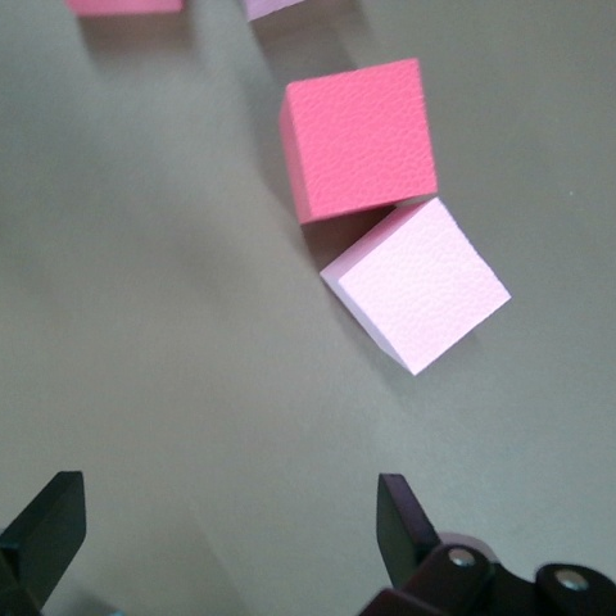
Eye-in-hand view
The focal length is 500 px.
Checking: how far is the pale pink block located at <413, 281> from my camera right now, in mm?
232 mm
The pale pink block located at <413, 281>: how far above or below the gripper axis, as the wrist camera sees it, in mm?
71 mm up
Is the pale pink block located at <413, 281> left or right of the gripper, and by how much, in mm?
81 mm to the right
